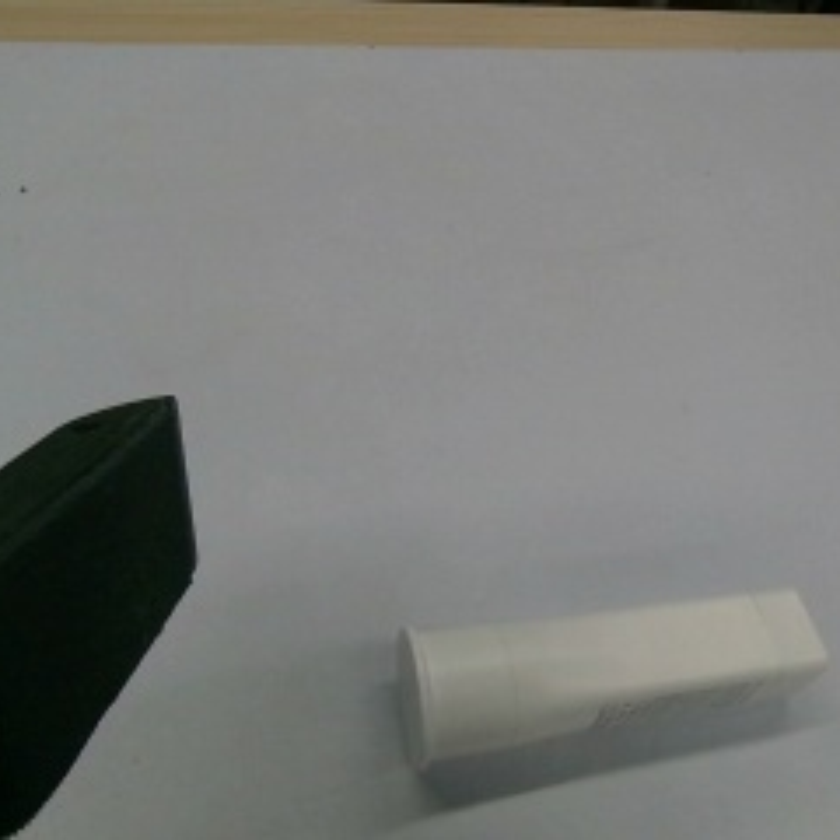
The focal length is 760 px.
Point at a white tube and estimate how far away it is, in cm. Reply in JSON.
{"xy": [502, 684], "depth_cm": 14.4}
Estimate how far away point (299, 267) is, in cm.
24.7
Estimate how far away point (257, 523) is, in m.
0.185
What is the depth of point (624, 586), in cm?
19.0
